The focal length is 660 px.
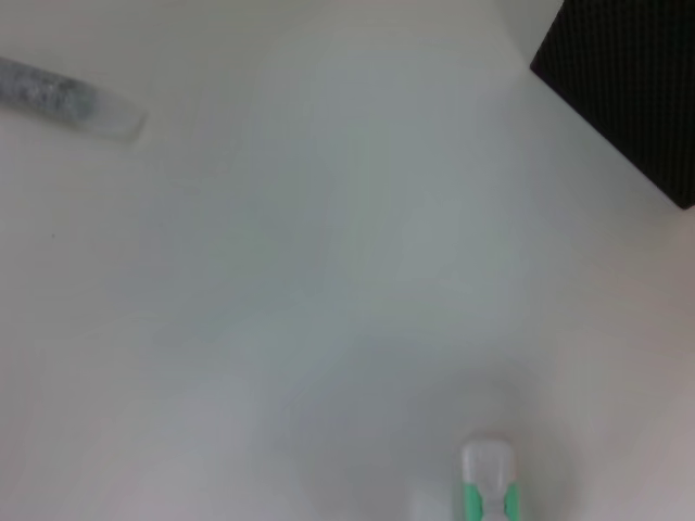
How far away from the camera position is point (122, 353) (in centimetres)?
21.1

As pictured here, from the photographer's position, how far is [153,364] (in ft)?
0.690

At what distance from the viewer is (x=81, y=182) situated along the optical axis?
0.221m

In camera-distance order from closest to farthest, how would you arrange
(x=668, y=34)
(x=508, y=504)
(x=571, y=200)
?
1. (x=668, y=34)
2. (x=508, y=504)
3. (x=571, y=200)

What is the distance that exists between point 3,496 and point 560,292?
18.6 centimetres

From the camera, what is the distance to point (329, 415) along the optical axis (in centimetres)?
20.7

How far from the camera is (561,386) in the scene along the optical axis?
208 mm

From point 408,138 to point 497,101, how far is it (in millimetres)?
33

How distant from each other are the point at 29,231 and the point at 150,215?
4.0 cm

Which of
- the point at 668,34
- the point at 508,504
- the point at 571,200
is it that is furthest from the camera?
the point at 571,200

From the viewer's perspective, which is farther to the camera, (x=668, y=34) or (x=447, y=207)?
(x=447, y=207)

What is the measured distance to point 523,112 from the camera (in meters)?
0.223

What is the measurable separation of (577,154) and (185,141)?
13.2 cm

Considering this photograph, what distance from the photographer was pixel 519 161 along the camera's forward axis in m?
0.220

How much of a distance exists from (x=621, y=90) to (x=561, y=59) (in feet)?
0.073

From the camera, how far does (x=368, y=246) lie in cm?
21.6

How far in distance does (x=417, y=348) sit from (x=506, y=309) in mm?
31

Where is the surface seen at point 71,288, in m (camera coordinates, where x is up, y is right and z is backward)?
(-0.008, -0.092, -0.215)

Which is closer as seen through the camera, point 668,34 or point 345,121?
point 668,34

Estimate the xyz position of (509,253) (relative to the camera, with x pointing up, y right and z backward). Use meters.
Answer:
(0.003, 0.051, -0.215)

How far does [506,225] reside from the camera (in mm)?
217

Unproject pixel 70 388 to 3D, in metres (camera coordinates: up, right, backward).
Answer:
(-0.040, -0.090, -0.210)
